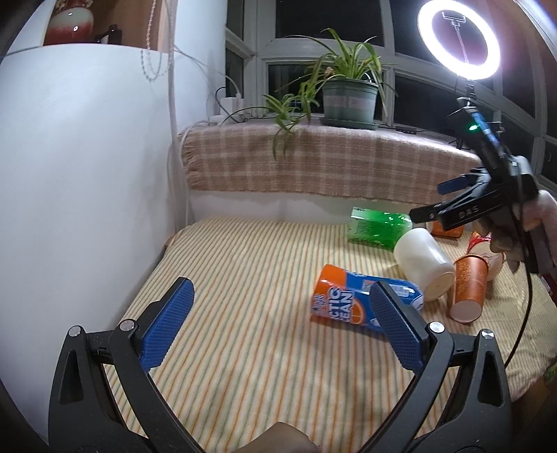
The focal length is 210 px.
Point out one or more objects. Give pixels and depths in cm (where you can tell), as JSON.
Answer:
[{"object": "checked blanket", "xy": [313, 160], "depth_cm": 39.2}, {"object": "green pack", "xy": [378, 227], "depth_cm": 34.6}, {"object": "potted plant", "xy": [350, 98], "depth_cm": 40.0}, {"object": "white cup", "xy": [423, 263], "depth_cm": 24.0}, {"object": "white wall", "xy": [87, 157]}, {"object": "ring light", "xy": [459, 40]}]

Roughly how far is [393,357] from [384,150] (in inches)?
13.77

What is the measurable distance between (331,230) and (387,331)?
0.353 m

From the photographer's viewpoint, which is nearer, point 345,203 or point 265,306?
point 265,306

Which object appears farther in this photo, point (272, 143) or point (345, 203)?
point (345, 203)

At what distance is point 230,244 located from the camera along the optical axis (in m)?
0.382

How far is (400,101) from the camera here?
0.870 metres

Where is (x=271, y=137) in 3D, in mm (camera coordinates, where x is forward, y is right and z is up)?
(377, -14, 158)

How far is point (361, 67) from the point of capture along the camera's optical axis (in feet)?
1.213

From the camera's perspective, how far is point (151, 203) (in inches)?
14.08

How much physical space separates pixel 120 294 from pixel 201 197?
0.274m

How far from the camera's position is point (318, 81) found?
0.297 metres

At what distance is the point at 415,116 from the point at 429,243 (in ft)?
3.358

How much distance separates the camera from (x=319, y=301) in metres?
0.218

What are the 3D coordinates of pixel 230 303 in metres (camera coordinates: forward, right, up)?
(0.265, -0.064, -0.107)

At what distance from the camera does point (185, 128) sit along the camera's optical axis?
1.376 feet

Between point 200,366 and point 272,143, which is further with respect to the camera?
point 272,143

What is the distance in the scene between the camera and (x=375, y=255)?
1.154 feet
